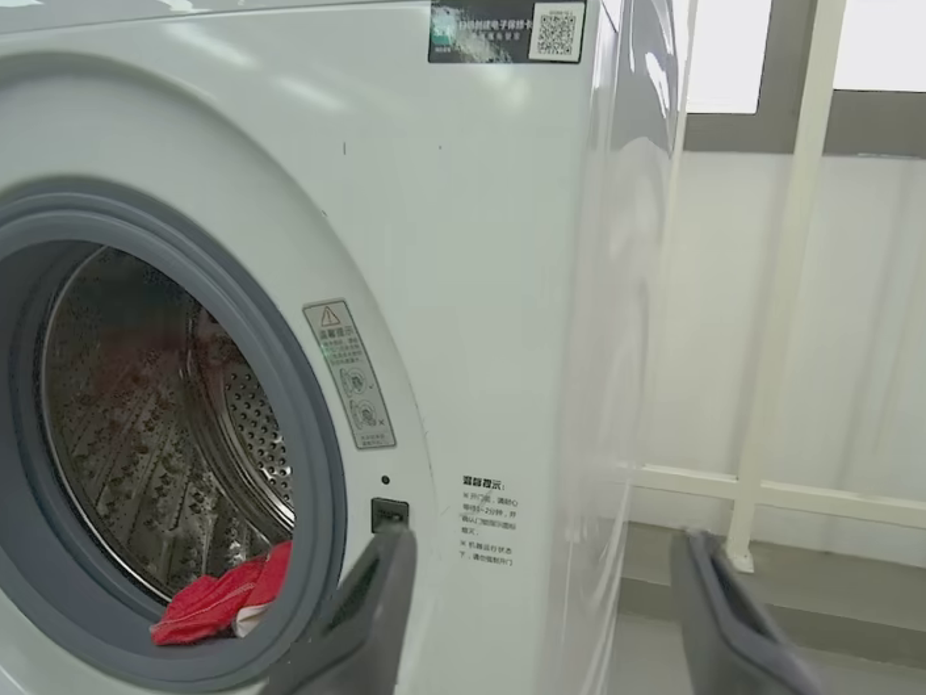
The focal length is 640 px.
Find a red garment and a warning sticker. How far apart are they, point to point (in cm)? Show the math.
Red garment: at (209, 602), depth ≈ 50.2 cm
Warning sticker: at (331, 322), depth ≈ 34.0 cm
Gap in the image plane ≈ 23.8 cm
Depth gap = 50.2 - 34.0 = 16.2 cm
Straight-line distance = sqrt(gap in the image plane^2 + depth gap^2) = sqrt(23.8^2 + 16.2^2) = 28.8 cm
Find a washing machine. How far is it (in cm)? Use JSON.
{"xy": [92, 280], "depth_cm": 51.1}
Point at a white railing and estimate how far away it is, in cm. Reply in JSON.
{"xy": [746, 490], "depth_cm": 113.8}
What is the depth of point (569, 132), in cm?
26.8
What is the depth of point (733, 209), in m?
1.078
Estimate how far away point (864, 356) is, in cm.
112.8
